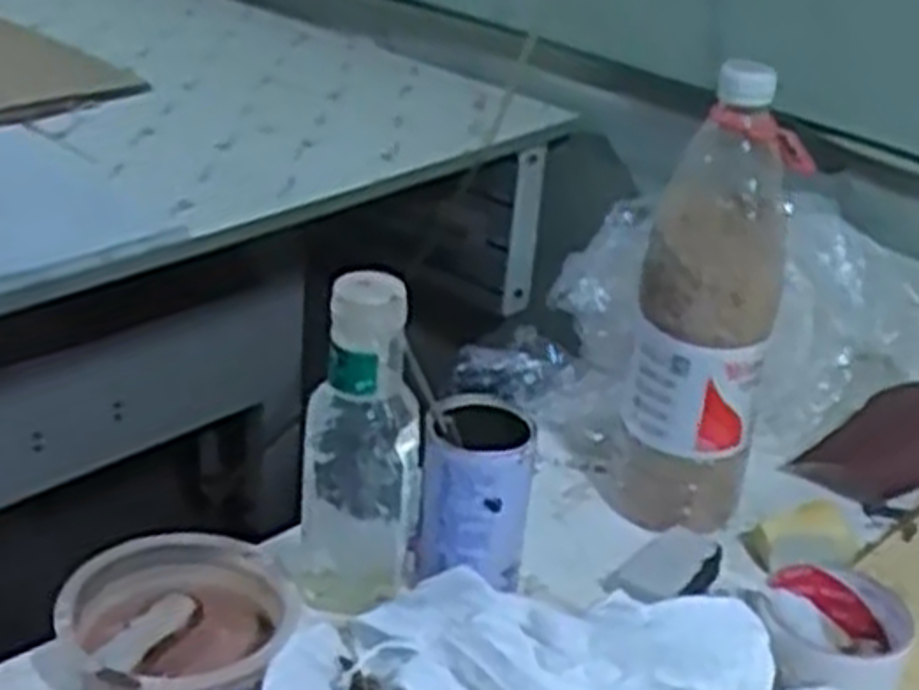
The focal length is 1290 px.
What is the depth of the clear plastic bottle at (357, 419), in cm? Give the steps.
Endpoints: (372, 268), (352, 614)
Actual span ≈ 19.8 cm
Apparent span = √((372 − 352)² + (614 − 268)²) = 347 px
Distance = focal length × actual span ÷ apparent span = 1290 × 19.8 ÷ 347 = 73.6 cm
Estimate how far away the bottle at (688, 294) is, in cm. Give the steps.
Endpoints: (754, 60), (661, 531)
Actual span ≈ 30.6 cm
Apparent span = √((754 − 661)² + (531 − 60)²) = 480 px
Distance = focal length × actual span ÷ apparent span = 1290 × 30.6 ÷ 480 = 82.2 cm
